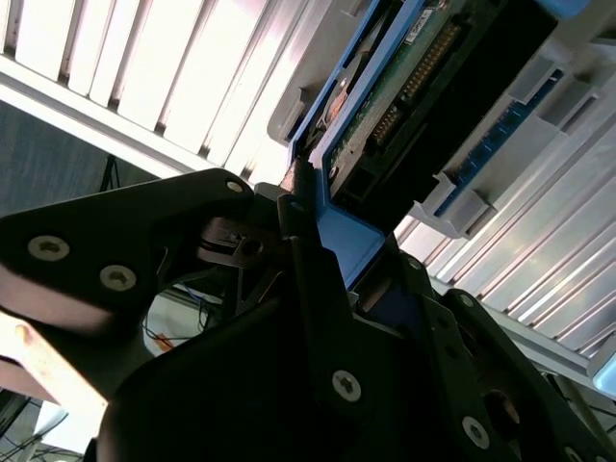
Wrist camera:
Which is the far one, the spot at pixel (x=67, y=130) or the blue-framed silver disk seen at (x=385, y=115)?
The spot at pixel (x=67, y=130) is deeper.

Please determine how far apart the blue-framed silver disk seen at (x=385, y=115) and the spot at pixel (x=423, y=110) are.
roughly 0.011 m

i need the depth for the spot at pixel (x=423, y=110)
That's 0.109 m.

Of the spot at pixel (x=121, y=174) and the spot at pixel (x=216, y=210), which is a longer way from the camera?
The spot at pixel (x=121, y=174) is further away.

